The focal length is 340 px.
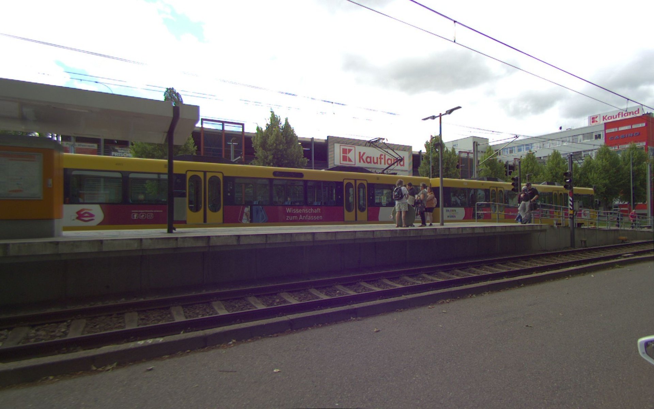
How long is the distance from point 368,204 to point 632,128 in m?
93.8

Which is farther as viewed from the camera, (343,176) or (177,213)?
(343,176)

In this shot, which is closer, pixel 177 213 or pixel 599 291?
pixel 599 291

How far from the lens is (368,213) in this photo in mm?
17409

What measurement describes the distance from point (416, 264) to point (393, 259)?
81 cm

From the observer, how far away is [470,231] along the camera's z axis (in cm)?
1110

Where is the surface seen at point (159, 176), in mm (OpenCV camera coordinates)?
(-7598, -1308, 14967)

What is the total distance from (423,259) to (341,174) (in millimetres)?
7257

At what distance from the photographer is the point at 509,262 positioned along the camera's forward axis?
33.7 ft

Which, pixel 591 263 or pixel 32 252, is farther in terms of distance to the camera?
pixel 591 263

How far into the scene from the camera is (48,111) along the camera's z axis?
664cm

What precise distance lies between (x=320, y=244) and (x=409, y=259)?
325 cm

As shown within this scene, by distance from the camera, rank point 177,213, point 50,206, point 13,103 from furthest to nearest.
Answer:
point 177,213
point 50,206
point 13,103

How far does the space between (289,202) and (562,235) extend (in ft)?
41.9

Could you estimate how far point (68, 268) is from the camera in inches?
241

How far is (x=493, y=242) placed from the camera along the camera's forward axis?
1288cm

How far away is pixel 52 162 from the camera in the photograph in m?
7.00

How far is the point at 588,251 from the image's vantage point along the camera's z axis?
13.1 m

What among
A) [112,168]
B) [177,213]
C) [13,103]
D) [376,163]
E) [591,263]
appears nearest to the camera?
[13,103]

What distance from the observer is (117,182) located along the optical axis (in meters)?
12.1

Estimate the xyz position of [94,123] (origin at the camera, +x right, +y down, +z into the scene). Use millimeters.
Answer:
(-5273, -1804, 7539)

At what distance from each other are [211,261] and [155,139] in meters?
4.14

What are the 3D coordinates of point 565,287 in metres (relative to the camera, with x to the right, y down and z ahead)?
(4.50, 1.48, 6.39)
